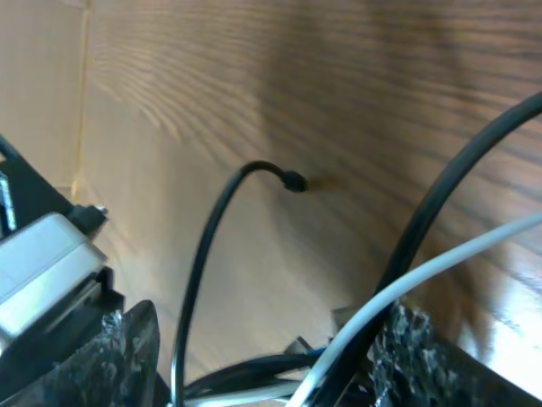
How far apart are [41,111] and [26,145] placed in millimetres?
81

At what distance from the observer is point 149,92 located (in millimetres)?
450

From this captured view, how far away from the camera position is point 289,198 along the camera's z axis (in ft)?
0.802

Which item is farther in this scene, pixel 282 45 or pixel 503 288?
pixel 282 45

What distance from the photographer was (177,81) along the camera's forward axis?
0.384 meters

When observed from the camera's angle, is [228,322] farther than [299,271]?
Yes

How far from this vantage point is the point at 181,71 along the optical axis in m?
0.376

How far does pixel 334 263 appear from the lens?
0.214 meters

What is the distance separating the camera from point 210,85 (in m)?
0.328

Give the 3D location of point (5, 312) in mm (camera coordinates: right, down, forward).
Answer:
(-70, 29, 93)

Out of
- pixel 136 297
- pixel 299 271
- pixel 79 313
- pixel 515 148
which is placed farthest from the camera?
pixel 136 297

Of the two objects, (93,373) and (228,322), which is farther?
(228,322)

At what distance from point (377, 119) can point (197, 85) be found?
8.45 inches

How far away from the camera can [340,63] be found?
20.7cm

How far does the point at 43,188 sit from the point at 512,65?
7.04 inches

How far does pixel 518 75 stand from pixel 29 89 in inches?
33.59

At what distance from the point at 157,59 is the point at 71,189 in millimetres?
554

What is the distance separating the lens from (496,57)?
0.146 metres

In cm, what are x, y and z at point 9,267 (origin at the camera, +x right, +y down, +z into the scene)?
(-7.3, 1.8, 9.9)

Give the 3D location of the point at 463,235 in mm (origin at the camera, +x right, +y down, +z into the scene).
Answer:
(81, 14, 157)

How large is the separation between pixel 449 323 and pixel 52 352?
0.550 ft

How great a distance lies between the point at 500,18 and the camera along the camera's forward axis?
0.472ft

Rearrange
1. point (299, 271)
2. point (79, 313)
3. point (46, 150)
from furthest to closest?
point (46, 150)
point (299, 271)
point (79, 313)
